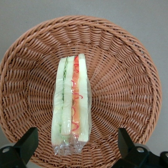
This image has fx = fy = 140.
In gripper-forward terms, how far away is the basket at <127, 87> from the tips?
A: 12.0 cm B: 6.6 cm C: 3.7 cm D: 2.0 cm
A
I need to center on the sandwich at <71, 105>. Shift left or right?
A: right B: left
B
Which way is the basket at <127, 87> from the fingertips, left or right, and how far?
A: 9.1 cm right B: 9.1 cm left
A
